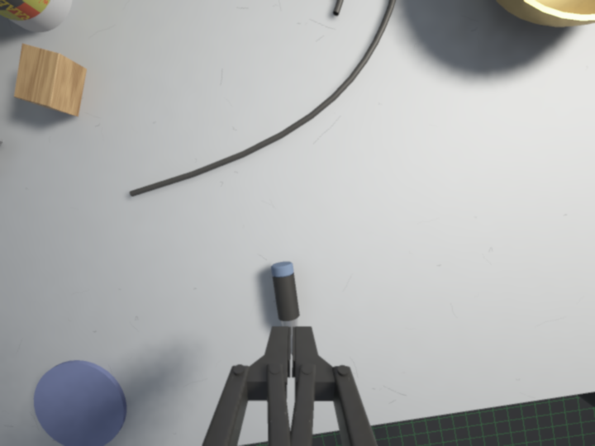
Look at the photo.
The coaster at (x=80, y=404) — depth?
It's 0.249 m away.

From this vantage point, how far off is the marker at (x=286, y=294)?
I'd say 0.213 m.

Estimate the true distance between the point at (x=201, y=187) and the marker at (x=286, y=294).
roughly 0.116 m

what's the real distance the block at (x=49, y=80) to the coaster at (x=80, y=404)
I get 0.284 m.

Depth of the block at (x=49, y=80) from the viewer?
Somewhere near 0.200 m.

What's the distance from my viewpoint to the point at (x=201, y=187)?
Looks like 0.227 m.

From this vantage point, how far off is the point at (x=149, y=238)?
0.234 m or so.

I want to know how far the point at (x=245, y=314) is from the camera.
Around 0.236 m.

